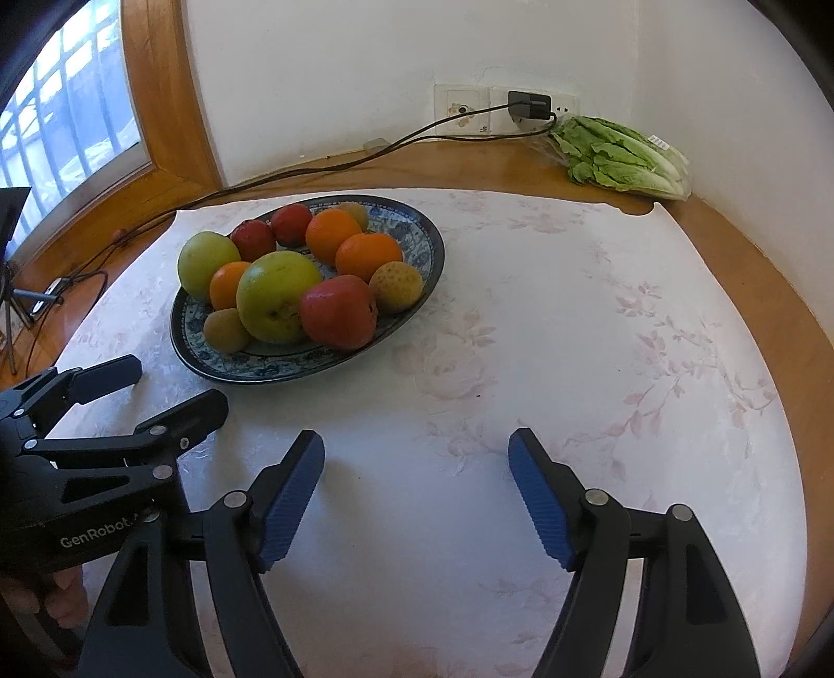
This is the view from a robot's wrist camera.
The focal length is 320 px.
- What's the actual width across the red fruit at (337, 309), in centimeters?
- 3.1cm
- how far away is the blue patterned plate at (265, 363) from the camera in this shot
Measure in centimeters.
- 14.5cm
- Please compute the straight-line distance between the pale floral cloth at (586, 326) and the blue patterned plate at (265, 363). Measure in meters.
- 0.169m
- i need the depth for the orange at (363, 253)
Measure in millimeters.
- 154mm
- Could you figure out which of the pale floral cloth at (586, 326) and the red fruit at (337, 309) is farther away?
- the pale floral cloth
